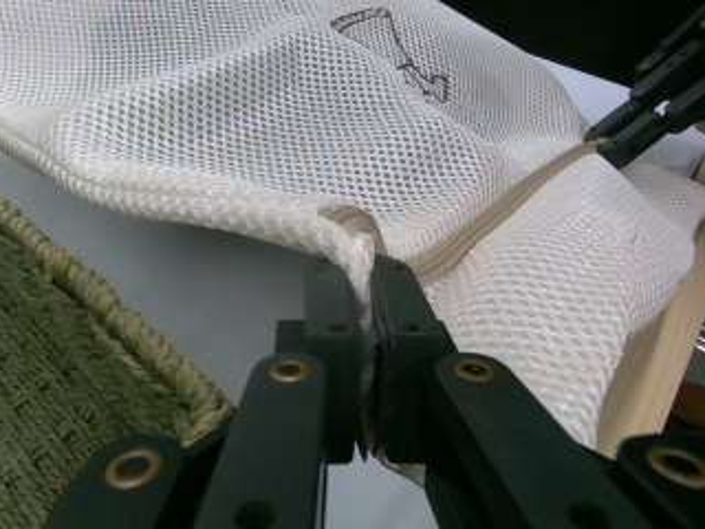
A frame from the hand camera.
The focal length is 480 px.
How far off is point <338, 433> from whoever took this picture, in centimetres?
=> About 8 cm from the camera.
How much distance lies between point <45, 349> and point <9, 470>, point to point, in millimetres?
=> My estimate is 55 mm.
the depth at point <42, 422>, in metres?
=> 0.19 m or so.
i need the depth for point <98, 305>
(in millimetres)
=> 77 mm.
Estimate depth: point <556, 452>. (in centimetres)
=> I'd estimate 6 cm.
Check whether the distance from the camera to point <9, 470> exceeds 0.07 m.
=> Yes.
